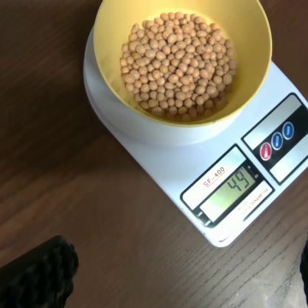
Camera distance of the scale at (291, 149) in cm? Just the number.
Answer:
23.8
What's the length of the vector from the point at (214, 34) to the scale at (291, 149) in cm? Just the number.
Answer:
12.0
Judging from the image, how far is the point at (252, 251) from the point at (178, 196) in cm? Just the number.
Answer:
9.0
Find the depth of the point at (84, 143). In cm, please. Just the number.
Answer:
26.3
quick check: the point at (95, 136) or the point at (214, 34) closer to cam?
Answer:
point at (214, 34)
